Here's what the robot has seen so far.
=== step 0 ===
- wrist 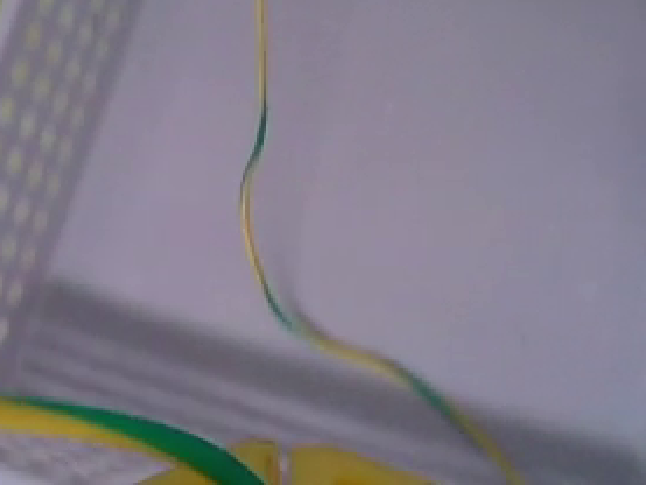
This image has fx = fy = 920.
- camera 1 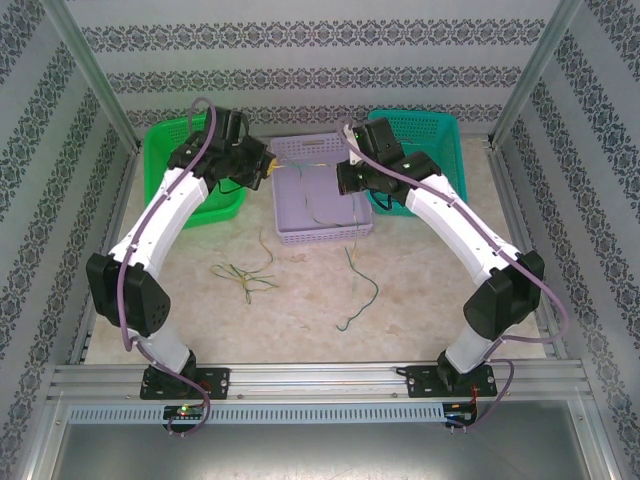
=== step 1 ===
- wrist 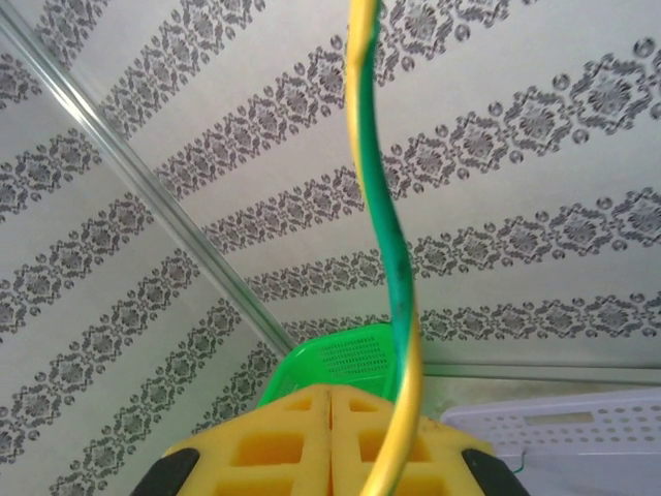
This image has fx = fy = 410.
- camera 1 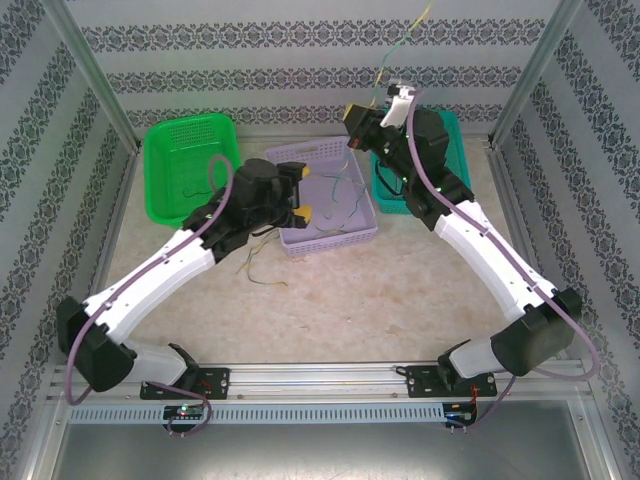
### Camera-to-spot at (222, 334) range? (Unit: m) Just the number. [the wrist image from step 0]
0.357

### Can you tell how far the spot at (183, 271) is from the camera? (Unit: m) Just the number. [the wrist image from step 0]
0.364

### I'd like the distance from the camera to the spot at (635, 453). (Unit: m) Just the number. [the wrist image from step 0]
0.328

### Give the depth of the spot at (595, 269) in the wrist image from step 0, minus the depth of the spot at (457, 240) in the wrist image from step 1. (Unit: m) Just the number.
-0.183

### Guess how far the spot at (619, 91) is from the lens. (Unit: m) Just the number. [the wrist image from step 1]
0.344

